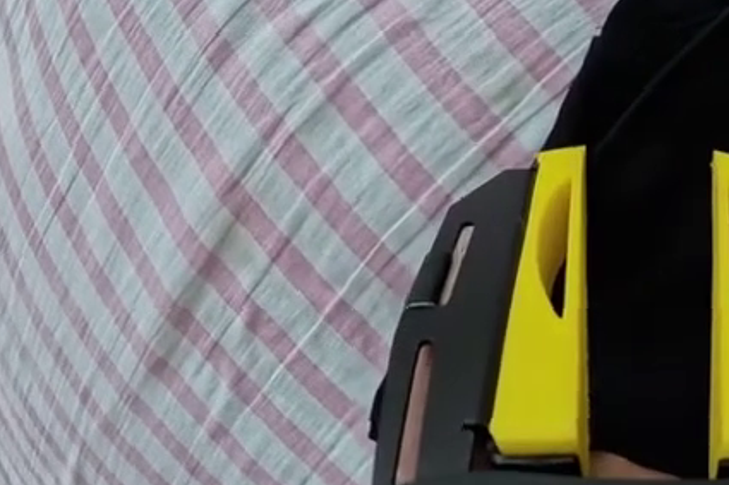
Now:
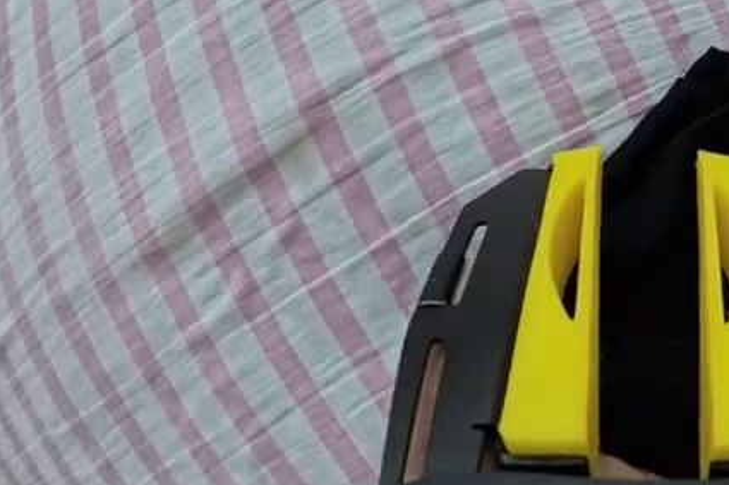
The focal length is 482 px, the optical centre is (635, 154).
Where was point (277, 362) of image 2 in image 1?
[282, 436]
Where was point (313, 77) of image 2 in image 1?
[221, 163]
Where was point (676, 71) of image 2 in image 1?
[590, 27]
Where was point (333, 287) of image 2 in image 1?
[303, 358]
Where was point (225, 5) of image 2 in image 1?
[136, 118]
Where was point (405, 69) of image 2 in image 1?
[299, 123]
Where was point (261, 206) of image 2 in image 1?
[223, 297]
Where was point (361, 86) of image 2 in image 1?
[264, 154]
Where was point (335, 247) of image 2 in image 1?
[292, 321]
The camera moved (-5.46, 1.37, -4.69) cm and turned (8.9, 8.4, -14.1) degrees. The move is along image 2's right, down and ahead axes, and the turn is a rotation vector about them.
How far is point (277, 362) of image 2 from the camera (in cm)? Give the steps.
In image 1: (282, 436)
Lens distortion: too large to triangulate
Estimated depth ≈ 16.2 cm
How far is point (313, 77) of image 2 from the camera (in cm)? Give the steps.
In image 1: (221, 163)
Lens distortion: too large to triangulate
Estimated depth ≈ 18.0 cm
